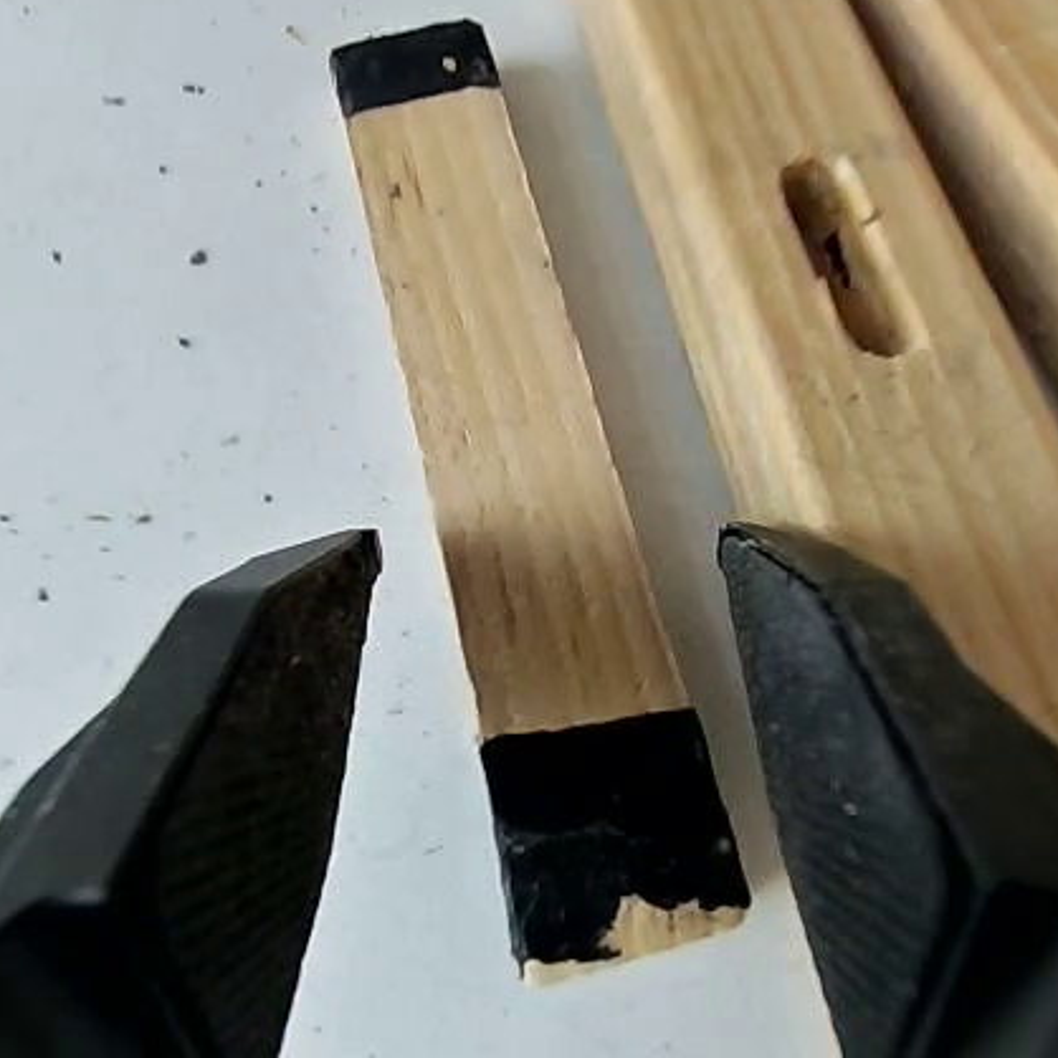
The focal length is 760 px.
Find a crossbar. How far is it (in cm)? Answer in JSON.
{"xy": [507, 477], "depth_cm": 10.8}
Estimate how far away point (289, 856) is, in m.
0.07
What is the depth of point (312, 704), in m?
0.08
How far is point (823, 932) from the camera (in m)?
0.07
